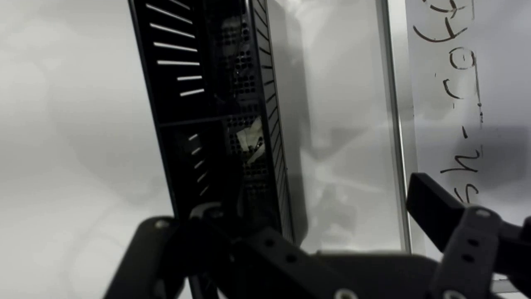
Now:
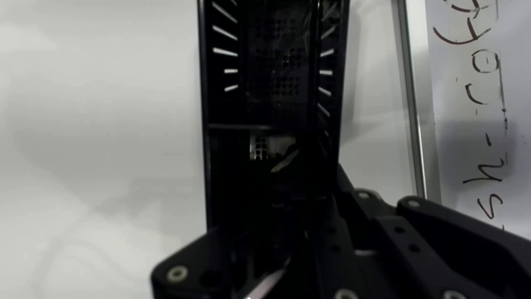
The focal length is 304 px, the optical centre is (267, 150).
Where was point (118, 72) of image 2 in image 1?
[126, 64]
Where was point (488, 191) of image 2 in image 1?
[464, 181]
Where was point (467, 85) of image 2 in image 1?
[444, 81]
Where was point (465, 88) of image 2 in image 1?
[443, 83]
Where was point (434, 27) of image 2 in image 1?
[414, 26]
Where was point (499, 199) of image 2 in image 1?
[475, 188]
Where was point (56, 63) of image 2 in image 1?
[71, 55]
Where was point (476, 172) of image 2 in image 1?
[453, 162]
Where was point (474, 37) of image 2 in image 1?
[452, 36]
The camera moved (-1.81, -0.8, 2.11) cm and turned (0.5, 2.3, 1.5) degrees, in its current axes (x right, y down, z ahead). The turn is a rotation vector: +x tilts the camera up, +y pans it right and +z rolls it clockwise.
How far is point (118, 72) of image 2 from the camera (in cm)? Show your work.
Same point in image 1: (126, 64)
Lens distortion: small
With the camera's turn undone = (126, 64) rotated by (-0.5, -2.3, -1.5) degrees = (109, 69)
Shift in x = 109 - 118 = -9 px, too small to triangulate
Depth by eye: about 24.9 cm
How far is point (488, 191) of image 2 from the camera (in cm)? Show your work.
Same point in image 1: (464, 181)
Lens distortion: small
With the camera's turn undone = (464, 181) rotated by (-0.5, -2.3, -1.5) degrees = (448, 178)
Shift in x = 448 - 488 = -40 px
Pixels from centre = 448 - 267 = 181 px
Depth = (focal length * move right - pixels from centre * move ahead) / shift = (304 * (-1.81) - 181 * 2.11) / (-40) = (-550.24 - 381.91) / (-40) = -932.15 / (-40) = 23.3 cm
